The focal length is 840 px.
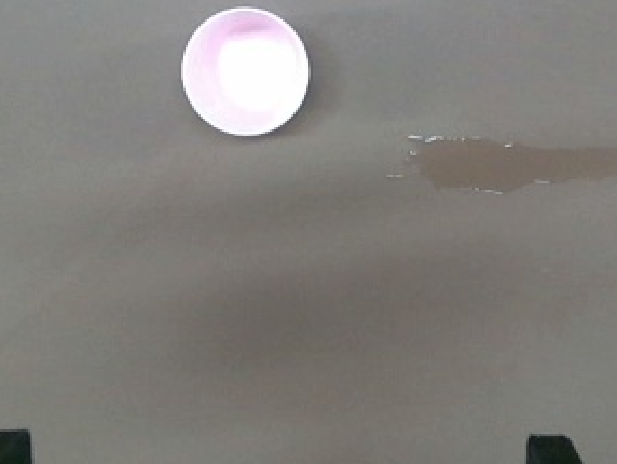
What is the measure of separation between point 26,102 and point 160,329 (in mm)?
189

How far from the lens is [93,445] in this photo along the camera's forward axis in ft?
2.15

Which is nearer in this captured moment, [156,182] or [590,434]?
[156,182]

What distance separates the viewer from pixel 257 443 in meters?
0.65

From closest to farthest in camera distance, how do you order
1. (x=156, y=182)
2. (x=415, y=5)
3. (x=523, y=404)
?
(x=415, y=5) → (x=156, y=182) → (x=523, y=404)

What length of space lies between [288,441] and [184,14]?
0.33m

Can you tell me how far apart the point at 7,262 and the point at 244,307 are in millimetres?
174

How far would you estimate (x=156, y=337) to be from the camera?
0.63 m

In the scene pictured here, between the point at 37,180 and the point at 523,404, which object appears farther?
the point at 523,404

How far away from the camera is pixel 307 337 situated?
24.78 inches

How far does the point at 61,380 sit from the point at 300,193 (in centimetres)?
22.9

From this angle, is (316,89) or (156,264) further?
(156,264)

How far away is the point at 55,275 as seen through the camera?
0.62m

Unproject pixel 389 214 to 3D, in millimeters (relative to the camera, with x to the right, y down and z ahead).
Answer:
(58, -13, 602)

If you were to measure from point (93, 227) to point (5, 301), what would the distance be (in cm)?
8.7

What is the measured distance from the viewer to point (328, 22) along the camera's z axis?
56.4cm

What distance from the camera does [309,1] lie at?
1.836ft

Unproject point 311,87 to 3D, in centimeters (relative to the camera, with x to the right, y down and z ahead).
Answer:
(0.2, -10.1, 57.7)

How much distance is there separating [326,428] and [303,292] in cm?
10.9

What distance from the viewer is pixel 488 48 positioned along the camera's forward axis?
1.859 ft

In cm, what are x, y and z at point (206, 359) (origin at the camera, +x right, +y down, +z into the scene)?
(-7.5, 9.2, 63.5)

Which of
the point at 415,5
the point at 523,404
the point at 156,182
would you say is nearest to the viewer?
the point at 415,5

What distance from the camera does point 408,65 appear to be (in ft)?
1.87
